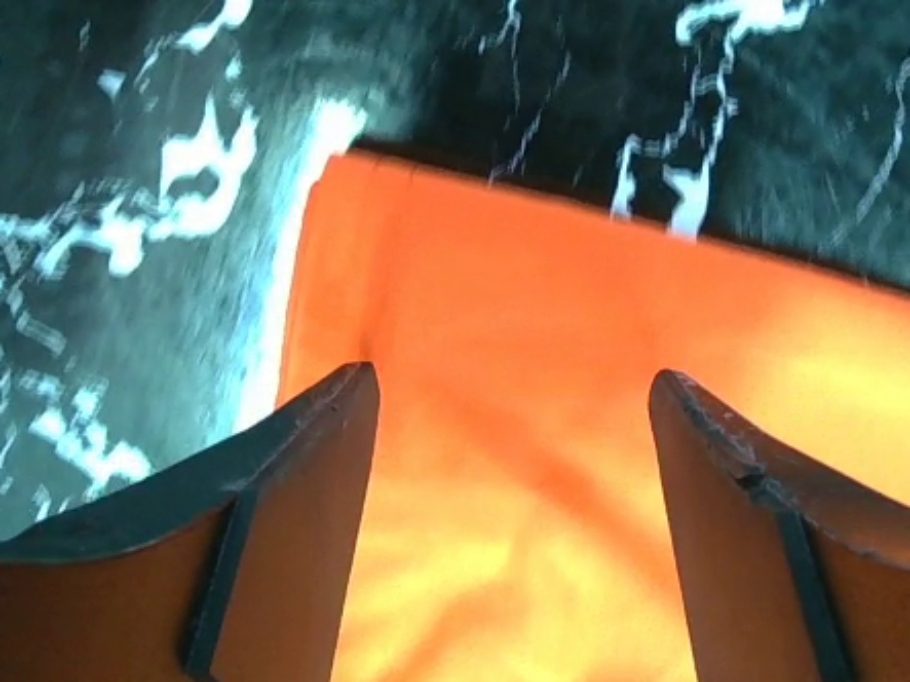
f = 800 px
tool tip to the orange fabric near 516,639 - 3 in
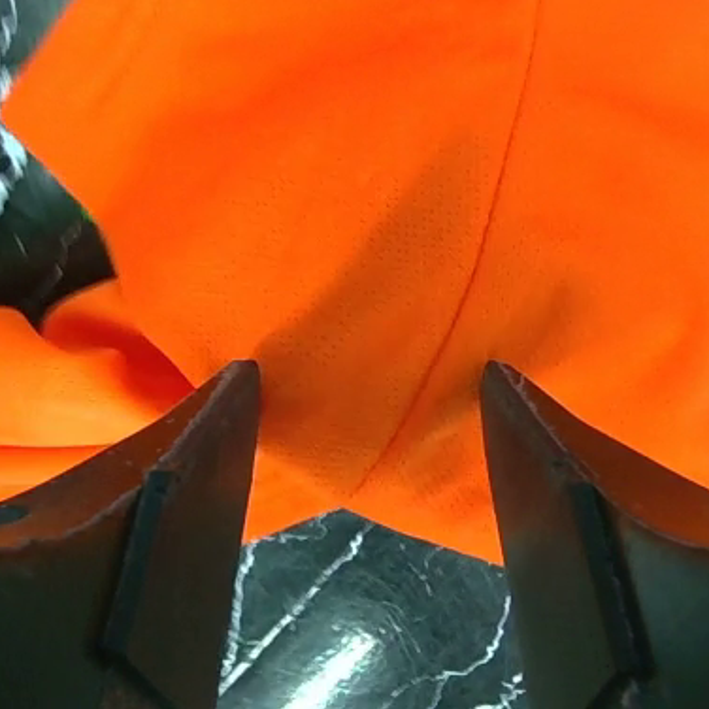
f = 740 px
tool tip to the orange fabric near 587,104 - 3 in
